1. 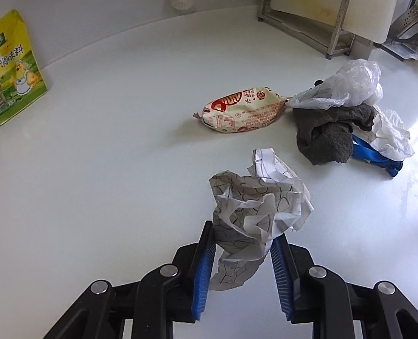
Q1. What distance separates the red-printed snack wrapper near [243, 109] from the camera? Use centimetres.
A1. 24.1

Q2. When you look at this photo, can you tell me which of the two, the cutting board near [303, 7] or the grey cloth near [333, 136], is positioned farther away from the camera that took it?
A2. cutting board

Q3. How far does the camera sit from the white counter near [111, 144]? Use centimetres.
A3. 24.5

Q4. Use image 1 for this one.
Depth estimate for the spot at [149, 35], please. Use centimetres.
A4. 38.3

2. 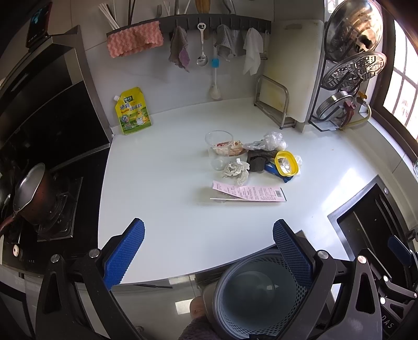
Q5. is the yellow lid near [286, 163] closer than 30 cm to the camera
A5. nope

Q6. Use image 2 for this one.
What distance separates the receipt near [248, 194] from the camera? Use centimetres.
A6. 37.6

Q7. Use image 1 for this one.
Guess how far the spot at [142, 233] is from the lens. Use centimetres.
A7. 18.6

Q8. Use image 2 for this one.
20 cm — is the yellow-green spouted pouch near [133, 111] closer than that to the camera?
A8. nope

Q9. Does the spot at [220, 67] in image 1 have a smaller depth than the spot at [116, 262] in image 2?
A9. nope

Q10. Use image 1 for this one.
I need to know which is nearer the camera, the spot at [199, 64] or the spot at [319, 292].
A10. spot at [319, 292]

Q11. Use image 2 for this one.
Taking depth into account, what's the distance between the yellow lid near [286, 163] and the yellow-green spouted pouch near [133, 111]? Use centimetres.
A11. 57.6

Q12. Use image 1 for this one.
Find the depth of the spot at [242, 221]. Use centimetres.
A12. 9.3

